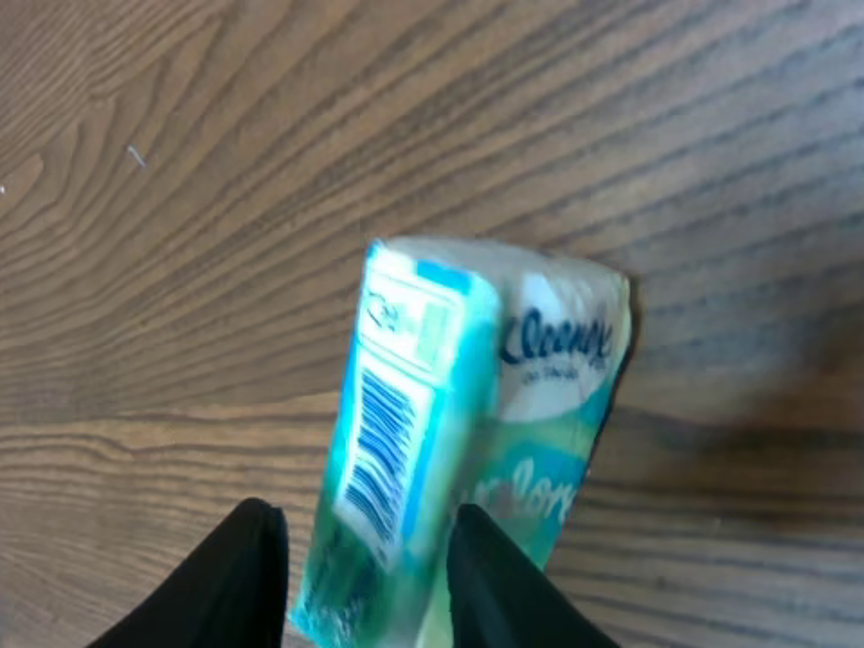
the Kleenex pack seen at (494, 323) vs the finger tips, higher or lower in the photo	higher
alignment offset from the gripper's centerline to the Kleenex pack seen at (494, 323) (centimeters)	right: 1.9 / up: 3.8
